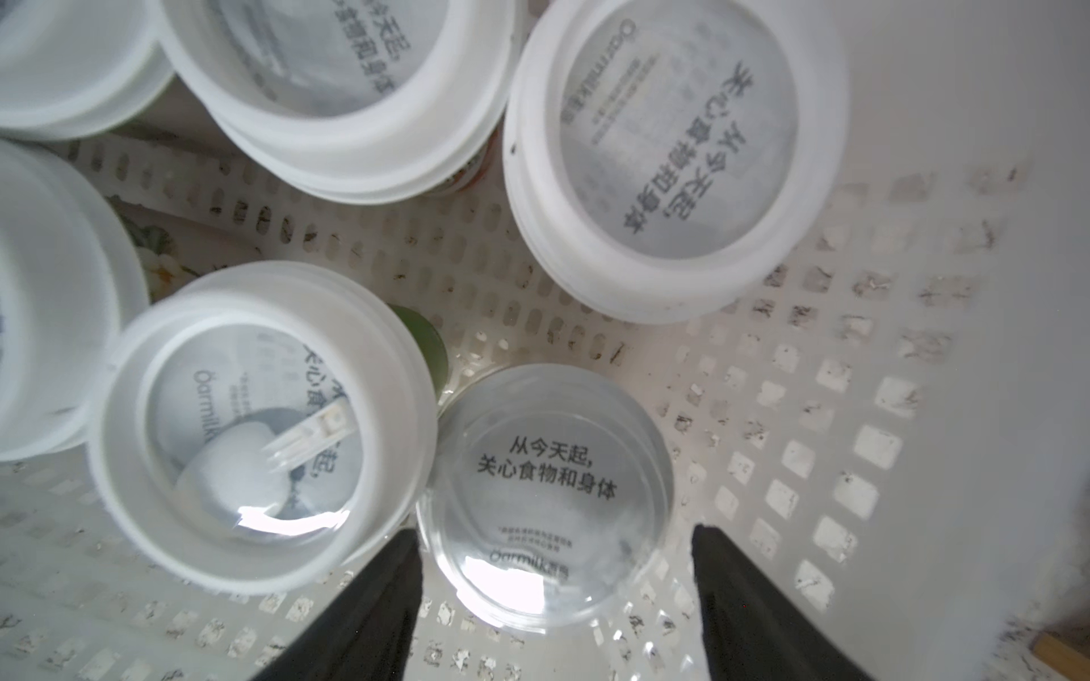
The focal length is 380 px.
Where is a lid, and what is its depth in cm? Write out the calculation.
Location: (675, 129)
Edge pixels: (504, 161), (838, 161)
Apparent size = 838 − 504 = 334 px
Real size ≈ 6.0 cm
Distance from the camera = focal length × real size ÷ apparent size = 380 × 6.0 ÷ 334 = 6.8 cm
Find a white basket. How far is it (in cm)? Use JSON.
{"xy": [914, 330], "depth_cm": 7.6}
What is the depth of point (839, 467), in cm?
8.3
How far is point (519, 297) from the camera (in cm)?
15.9
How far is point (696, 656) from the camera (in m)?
0.10
